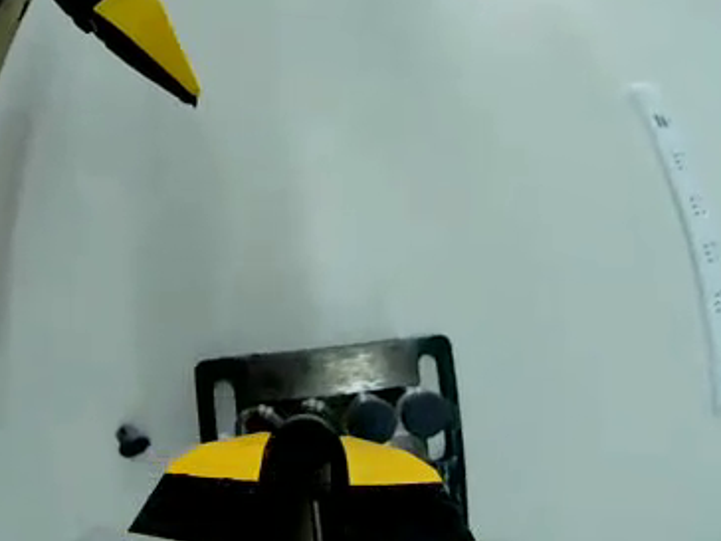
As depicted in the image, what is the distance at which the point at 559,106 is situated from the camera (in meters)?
0.29

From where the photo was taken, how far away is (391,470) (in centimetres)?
9.1

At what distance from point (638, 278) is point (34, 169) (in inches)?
17.25

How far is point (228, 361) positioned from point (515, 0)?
387mm

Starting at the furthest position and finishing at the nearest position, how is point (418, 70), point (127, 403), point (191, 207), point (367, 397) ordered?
point (418, 70)
point (191, 207)
point (127, 403)
point (367, 397)

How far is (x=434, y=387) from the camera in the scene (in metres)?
0.22

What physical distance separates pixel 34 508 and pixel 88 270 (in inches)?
6.32

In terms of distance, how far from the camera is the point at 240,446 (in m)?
0.10

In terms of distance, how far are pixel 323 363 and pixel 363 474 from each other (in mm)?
89

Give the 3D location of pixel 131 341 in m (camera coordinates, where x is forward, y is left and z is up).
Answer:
(0.207, 0.125, -0.042)

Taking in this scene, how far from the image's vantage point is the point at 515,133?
0.27 metres

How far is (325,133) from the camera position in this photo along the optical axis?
253 millimetres

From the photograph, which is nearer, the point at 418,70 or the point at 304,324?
the point at 304,324

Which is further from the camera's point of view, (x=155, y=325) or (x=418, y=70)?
(x=418, y=70)

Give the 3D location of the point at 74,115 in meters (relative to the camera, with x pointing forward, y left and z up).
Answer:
(0.236, 0.203, 0.110)

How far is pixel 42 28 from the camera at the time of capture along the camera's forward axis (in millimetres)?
254

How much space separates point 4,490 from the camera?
16.7 centimetres
